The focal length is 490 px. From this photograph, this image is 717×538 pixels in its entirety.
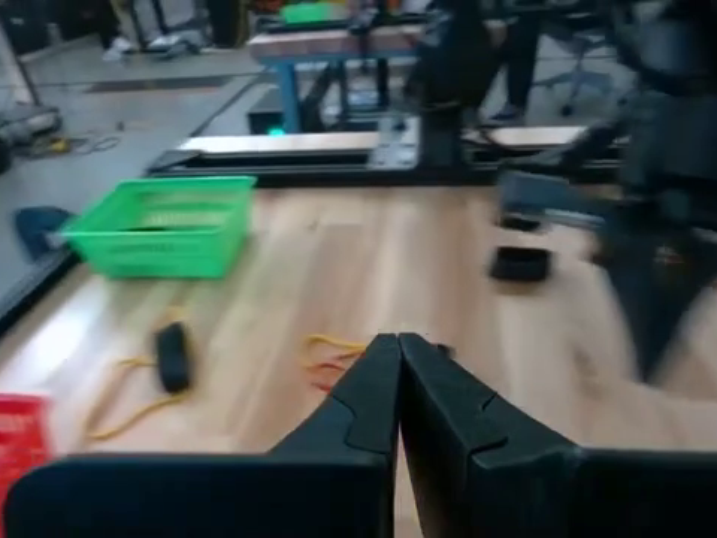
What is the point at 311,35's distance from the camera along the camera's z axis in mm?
1522

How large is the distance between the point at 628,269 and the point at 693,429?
0.372 feet

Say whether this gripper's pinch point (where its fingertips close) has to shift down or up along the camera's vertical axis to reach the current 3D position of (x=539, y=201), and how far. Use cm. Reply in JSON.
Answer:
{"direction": "up", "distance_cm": 5.6}

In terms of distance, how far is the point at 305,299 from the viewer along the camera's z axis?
41.5 cm

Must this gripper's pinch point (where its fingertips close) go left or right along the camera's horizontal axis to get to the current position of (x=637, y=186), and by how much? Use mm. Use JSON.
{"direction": "right", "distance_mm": 136}

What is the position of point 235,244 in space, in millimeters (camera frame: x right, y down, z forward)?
(-119, -24, 465)

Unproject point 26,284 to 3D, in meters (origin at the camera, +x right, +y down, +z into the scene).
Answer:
(-0.310, 0.015, 0.445)

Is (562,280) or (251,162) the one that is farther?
(251,162)

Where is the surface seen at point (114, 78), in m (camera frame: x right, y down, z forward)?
(-2.429, -1.893, 4.780)

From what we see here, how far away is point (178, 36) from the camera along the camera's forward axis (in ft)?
17.435

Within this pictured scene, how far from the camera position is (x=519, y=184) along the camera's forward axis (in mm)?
261

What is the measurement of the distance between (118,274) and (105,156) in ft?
10.802

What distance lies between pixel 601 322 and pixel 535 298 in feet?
0.170

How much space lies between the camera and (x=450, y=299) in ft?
1.312

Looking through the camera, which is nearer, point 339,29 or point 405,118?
point 405,118

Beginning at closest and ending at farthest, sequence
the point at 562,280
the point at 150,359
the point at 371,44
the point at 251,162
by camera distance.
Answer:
1. the point at 150,359
2. the point at 562,280
3. the point at 251,162
4. the point at 371,44

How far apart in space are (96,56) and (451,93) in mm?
5815

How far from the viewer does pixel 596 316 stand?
370mm

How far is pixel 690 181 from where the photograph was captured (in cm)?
23.1

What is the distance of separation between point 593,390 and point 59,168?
3.643 meters

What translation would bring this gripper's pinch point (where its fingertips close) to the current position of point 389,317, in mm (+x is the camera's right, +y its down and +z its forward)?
(15, 19, 279)

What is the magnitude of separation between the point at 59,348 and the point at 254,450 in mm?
205

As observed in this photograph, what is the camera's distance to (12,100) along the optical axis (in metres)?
3.840

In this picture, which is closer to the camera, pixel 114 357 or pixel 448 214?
pixel 114 357

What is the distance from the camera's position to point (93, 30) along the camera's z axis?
499.7cm

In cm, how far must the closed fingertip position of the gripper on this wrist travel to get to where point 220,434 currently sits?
23.9

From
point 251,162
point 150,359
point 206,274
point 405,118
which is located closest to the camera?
point 150,359
